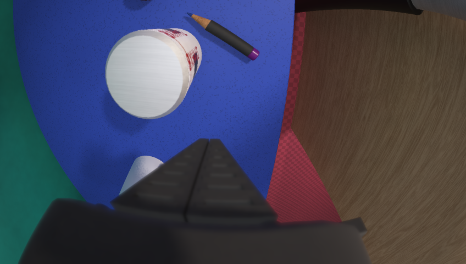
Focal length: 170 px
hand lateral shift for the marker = Right: 0.4cm.
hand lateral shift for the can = Left: 4.8cm.
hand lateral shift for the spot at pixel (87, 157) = Left: 31.1cm.
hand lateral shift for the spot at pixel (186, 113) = Left: 5.9cm.
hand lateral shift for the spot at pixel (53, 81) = Left: 32.1cm.
